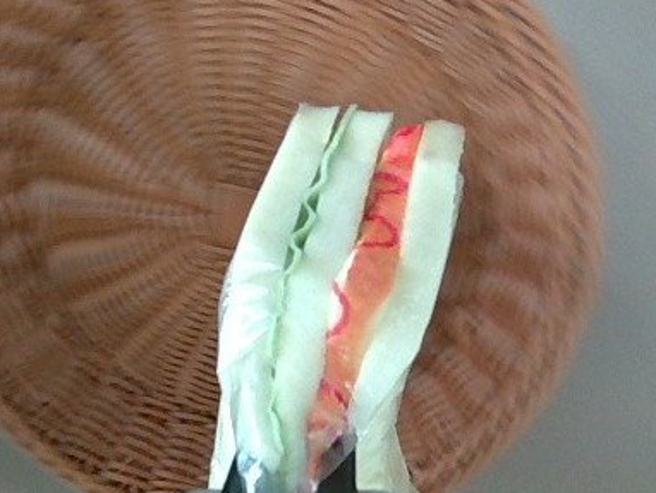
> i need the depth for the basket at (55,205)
32.4 cm
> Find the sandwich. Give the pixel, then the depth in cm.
(349,272), 14.6 cm
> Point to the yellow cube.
not in the image
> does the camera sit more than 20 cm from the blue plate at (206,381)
not in view
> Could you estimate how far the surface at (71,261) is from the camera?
33.0 cm
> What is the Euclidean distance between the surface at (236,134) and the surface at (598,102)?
16.4 cm
